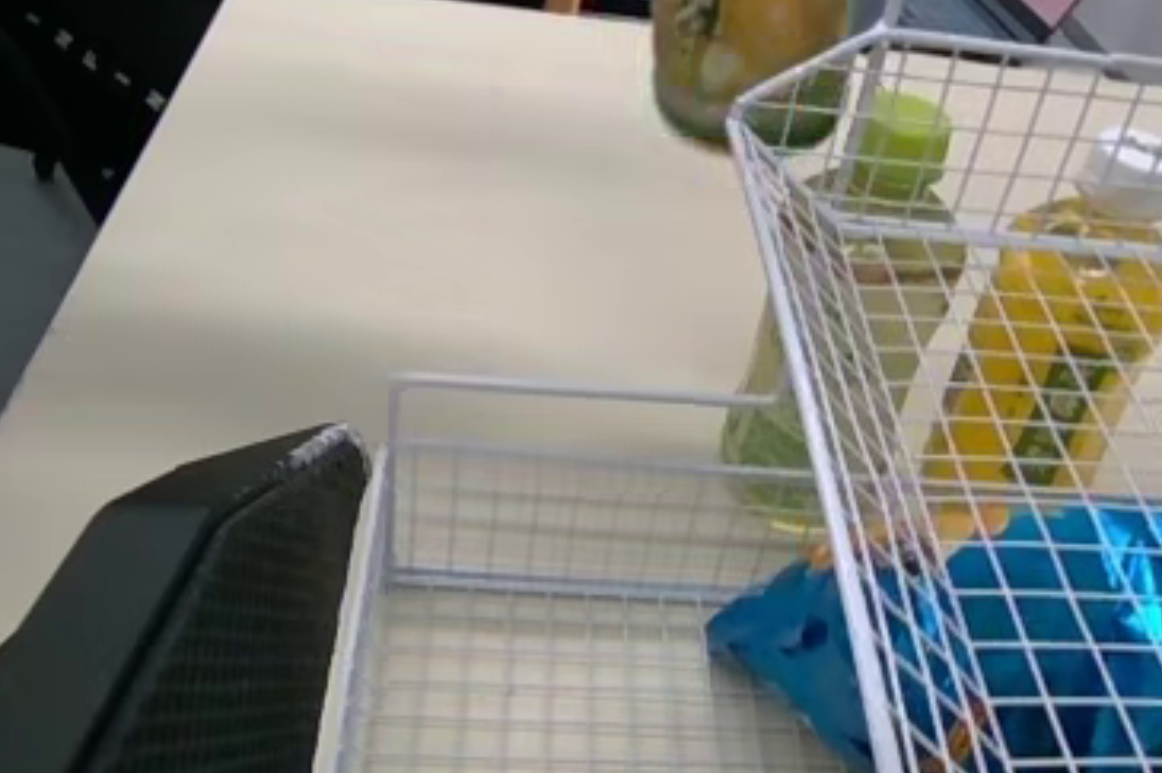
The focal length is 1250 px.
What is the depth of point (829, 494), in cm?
19.3
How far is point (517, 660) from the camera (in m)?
0.367
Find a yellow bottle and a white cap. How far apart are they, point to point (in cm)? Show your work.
Yellow bottle: at (1064, 326), depth ≈ 39.0 cm
White cap: at (1128, 173), depth ≈ 37.6 cm
Offset in the image plane ≈ 4.8 cm
Depth offset = 39.0 − 37.6 = 1.4 cm
Straight-line distance = √(offset in the image plane² + depth offset²) = √(4.8² + 1.4²) = 5.0 cm
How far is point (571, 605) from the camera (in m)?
0.386
